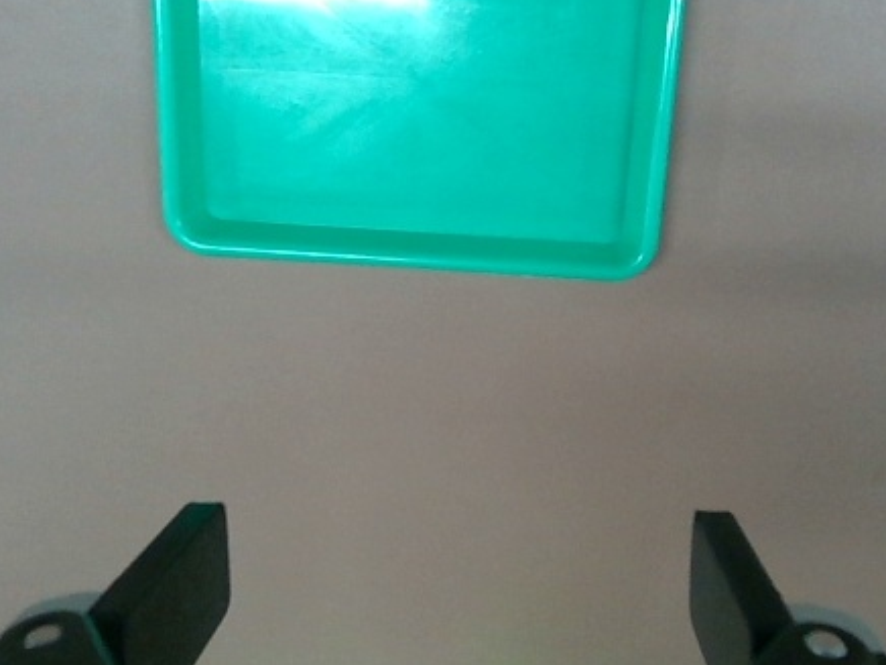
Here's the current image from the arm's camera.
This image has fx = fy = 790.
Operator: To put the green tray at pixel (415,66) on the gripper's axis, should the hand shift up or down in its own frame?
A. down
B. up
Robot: B
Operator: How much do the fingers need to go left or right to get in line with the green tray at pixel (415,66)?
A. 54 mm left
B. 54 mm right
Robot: A
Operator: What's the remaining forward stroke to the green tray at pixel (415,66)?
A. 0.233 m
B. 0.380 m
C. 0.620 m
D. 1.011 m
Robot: B
